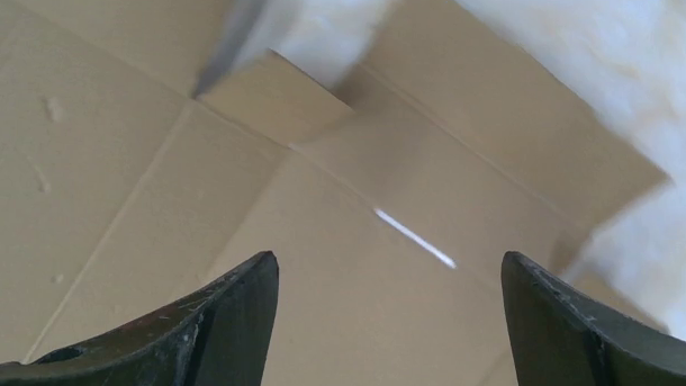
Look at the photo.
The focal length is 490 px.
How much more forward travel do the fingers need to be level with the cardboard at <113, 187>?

102mm

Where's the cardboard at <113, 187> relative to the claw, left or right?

left

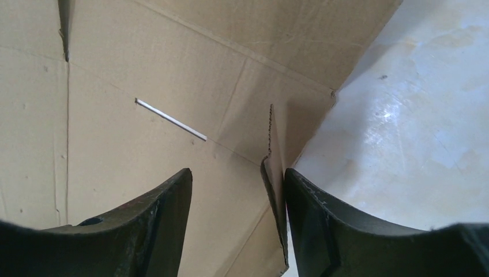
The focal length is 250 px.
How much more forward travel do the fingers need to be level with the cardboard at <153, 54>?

64mm

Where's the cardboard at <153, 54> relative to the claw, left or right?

left

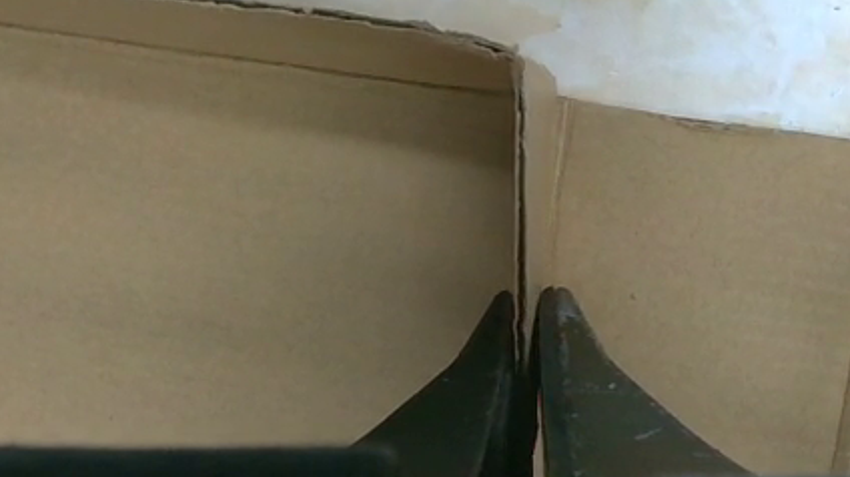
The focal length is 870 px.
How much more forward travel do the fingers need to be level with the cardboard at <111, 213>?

29mm

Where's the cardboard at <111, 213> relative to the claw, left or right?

left

